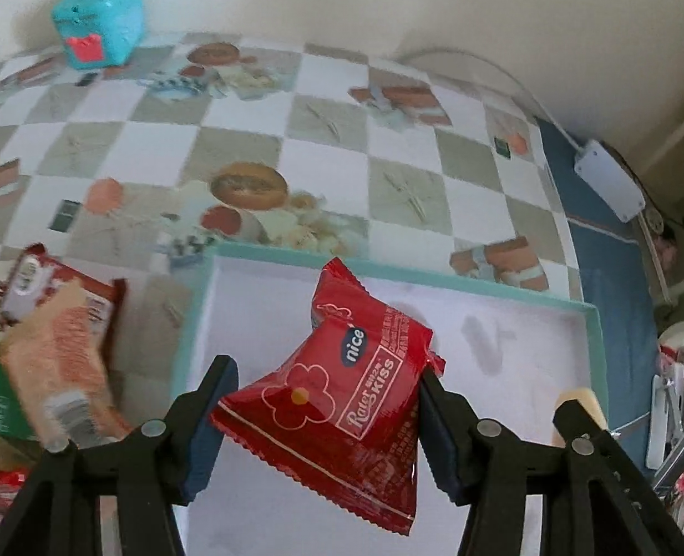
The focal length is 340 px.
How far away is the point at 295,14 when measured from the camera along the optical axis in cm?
27.6

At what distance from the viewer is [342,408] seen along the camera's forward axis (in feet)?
0.285

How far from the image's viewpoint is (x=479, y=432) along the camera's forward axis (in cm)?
7.4

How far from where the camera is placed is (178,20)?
26.2cm

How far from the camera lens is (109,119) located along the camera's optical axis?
0.213 metres

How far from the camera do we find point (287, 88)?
10.54 inches

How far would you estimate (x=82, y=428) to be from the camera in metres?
0.090

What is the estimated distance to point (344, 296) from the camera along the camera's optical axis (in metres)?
0.119

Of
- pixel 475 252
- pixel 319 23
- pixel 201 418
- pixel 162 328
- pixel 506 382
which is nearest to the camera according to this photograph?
pixel 201 418

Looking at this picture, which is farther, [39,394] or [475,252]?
[475,252]

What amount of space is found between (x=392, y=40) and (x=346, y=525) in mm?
428

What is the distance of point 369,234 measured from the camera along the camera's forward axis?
228 millimetres

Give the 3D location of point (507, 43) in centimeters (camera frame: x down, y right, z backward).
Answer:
(-26.5, 19.5, -28.8)

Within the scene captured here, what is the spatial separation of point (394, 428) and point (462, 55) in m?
0.391

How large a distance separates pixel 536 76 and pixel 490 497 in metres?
0.450

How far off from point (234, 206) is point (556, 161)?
1.232 ft

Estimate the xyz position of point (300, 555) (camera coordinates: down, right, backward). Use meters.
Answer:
(0.152, -0.019, -0.141)

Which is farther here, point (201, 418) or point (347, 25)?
point (347, 25)

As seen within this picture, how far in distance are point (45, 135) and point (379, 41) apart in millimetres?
349

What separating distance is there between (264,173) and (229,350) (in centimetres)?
12.4

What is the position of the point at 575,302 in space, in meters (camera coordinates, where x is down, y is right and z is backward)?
(0.019, 0.184, -0.222)

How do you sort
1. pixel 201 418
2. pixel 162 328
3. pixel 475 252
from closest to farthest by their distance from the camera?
pixel 201 418 → pixel 162 328 → pixel 475 252
